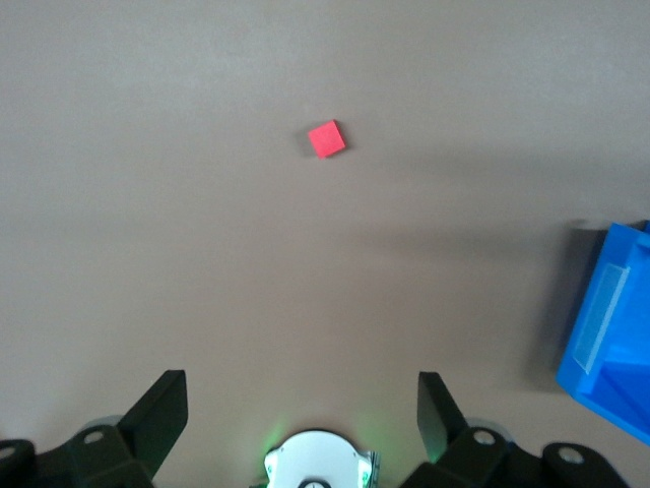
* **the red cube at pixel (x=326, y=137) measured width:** 3.7 cm
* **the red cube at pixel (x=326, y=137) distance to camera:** 47.8 cm
